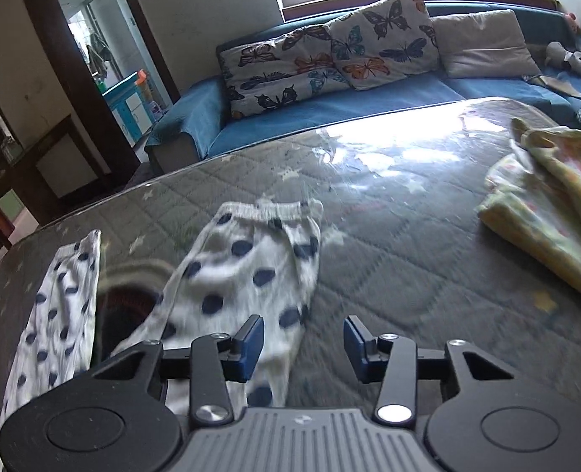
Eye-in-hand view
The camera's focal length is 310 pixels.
the point at x=273, y=141 z-depth ... 0.424 m
measured depth of the point at x=543, y=175 ... 0.209 m
estimated depth of the point at x=251, y=295 ... 0.241 m
the point at x=407, y=319 depth (from camera) ... 0.189 m
the point at x=386, y=35 camera depth ... 1.272 m
distance from the point at x=196, y=6 to the point at x=407, y=319 ... 1.939 m
